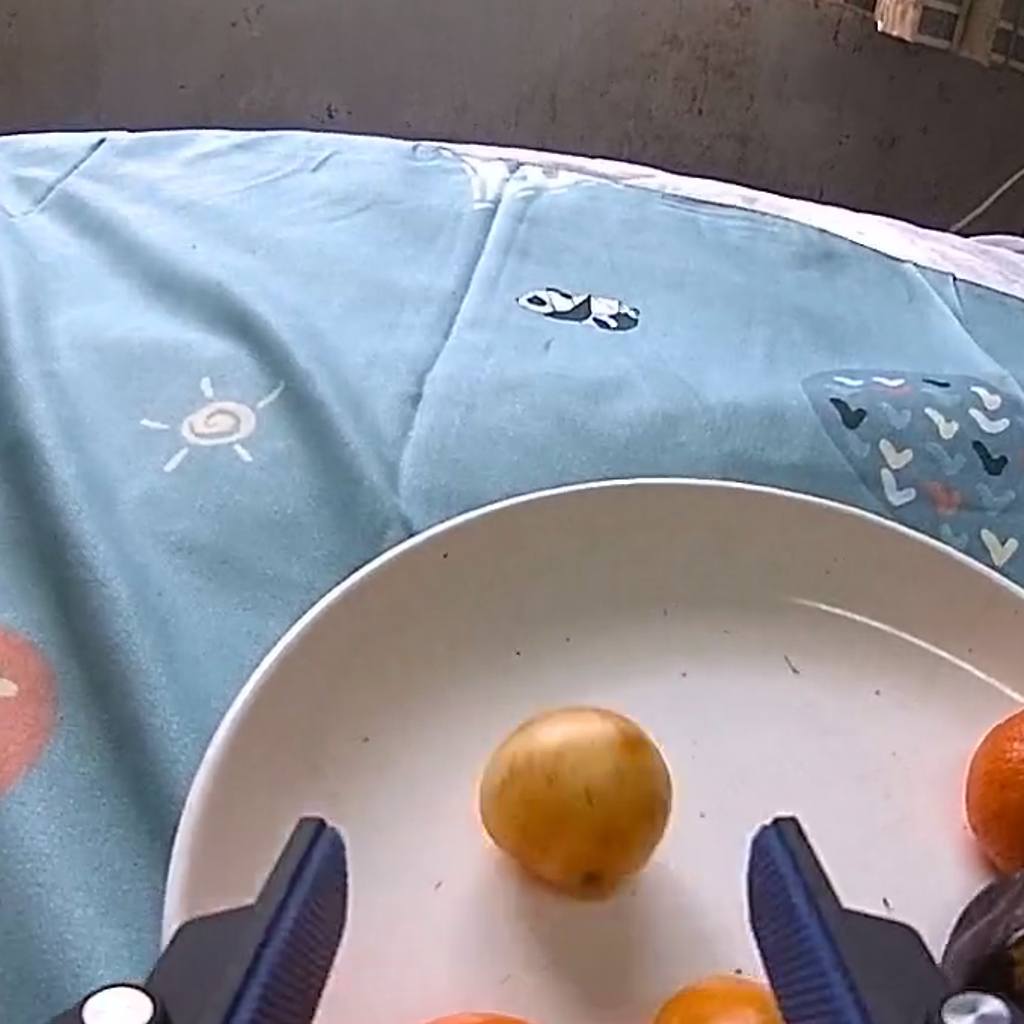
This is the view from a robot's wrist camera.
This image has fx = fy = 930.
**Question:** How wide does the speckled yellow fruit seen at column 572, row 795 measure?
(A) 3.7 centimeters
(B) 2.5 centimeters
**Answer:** (A)

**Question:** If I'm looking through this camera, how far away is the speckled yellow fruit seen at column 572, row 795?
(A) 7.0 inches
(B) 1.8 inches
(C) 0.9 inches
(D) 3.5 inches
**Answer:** (A)

